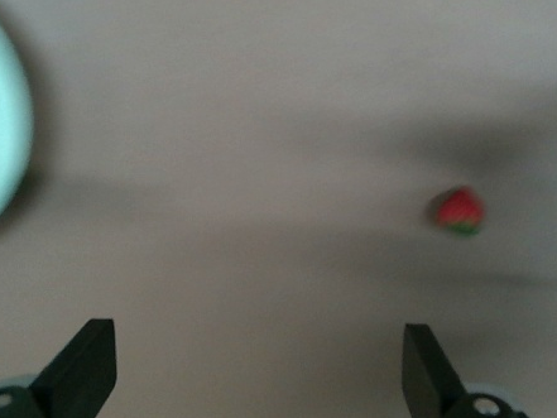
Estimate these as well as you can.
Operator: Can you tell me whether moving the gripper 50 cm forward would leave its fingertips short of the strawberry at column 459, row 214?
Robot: No.
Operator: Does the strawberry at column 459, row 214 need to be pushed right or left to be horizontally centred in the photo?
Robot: left
